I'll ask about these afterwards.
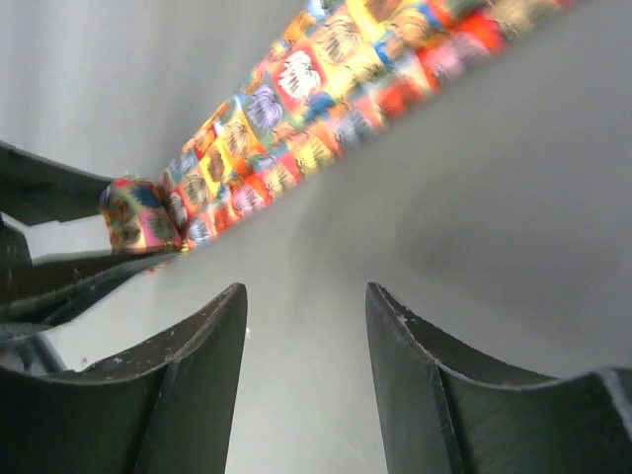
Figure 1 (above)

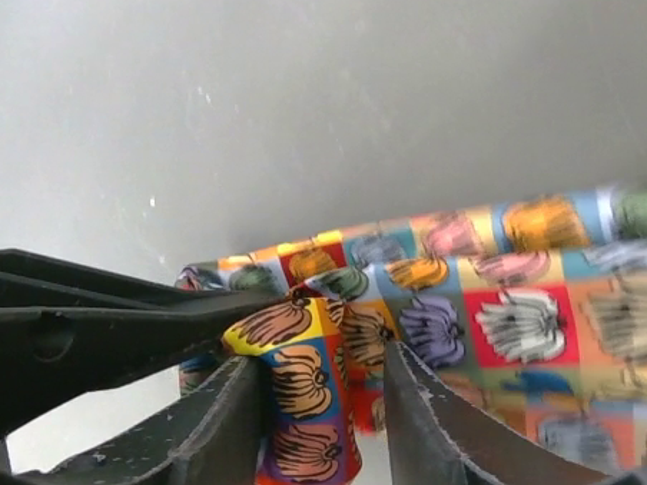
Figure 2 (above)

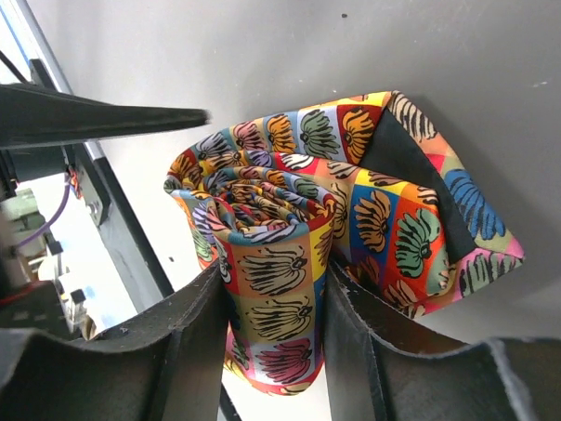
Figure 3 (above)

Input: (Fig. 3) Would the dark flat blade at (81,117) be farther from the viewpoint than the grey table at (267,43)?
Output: nope
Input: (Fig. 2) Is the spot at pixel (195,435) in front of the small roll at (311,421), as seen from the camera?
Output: yep
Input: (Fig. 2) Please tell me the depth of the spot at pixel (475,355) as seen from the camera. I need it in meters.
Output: 0.118 m
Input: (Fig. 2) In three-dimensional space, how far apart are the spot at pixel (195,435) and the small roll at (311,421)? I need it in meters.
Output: 0.050 m
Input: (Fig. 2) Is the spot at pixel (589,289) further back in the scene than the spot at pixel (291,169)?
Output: nope
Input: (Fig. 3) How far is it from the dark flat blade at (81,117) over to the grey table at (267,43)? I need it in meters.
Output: 0.076 m
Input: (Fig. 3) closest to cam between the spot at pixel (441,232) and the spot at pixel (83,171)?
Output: the spot at pixel (441,232)
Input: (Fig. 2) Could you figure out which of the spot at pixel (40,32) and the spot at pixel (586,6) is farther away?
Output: the spot at pixel (40,32)
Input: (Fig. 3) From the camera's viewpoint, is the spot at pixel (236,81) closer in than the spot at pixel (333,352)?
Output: nope
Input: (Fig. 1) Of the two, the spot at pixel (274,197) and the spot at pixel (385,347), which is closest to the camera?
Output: the spot at pixel (385,347)
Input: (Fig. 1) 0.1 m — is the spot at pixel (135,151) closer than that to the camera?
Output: nope
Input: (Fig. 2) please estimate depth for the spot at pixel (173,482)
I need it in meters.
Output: 0.067 m
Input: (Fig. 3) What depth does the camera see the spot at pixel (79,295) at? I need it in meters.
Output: 0.794 m
